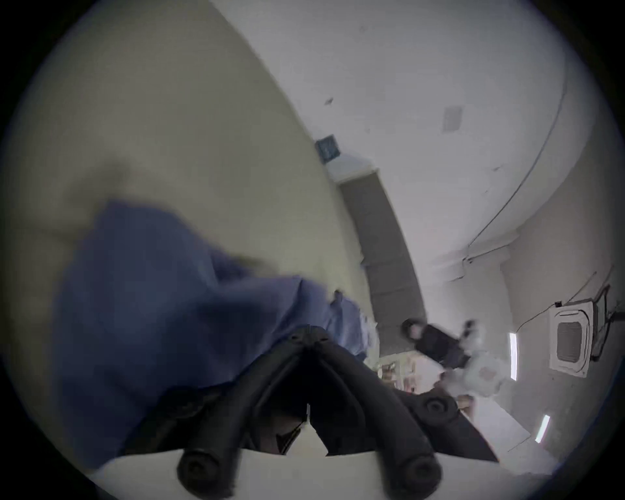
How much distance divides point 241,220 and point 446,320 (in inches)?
220.91

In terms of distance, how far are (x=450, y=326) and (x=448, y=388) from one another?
5.314 meters

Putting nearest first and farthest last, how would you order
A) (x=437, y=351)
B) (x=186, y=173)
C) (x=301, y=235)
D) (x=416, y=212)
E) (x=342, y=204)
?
(x=186, y=173)
(x=437, y=351)
(x=301, y=235)
(x=342, y=204)
(x=416, y=212)

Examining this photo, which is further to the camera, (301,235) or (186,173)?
(301,235)

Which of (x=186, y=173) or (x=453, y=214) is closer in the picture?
(x=186, y=173)

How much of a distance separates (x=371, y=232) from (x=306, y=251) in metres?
0.775

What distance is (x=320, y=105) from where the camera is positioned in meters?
0.753

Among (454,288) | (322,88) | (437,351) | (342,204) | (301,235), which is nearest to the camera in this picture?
(437,351)

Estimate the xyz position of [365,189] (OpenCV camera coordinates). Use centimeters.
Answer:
(34.3, -40.1, 113.6)

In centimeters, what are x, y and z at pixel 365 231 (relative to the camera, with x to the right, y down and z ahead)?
(29.7, -10.8, 102.3)

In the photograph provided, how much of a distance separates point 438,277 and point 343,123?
5188 mm

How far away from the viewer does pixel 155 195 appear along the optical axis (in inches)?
3.41

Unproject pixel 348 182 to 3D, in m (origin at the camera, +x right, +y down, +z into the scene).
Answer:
(0.246, -0.470, 1.197)

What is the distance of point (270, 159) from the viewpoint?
0.936 ft

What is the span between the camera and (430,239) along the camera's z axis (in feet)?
9.164

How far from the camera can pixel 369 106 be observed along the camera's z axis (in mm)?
772

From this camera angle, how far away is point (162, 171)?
3.67 inches

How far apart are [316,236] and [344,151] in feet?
3.006

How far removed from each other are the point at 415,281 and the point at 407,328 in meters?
0.709

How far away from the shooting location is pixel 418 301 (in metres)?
0.804

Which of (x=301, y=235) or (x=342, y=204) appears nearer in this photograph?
(x=301, y=235)

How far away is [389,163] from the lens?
119.2 cm

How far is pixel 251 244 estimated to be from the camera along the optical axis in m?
0.181
